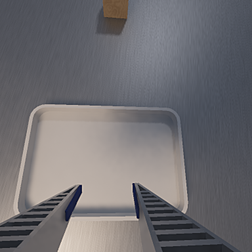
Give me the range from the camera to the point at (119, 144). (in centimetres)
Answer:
18.5 cm
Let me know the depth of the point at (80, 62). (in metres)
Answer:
0.216 m
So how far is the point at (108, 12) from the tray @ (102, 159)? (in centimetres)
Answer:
21.6 cm
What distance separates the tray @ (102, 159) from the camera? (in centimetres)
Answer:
17.9 cm
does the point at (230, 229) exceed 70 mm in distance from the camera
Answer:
Yes
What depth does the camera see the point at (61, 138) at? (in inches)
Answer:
7.2 in
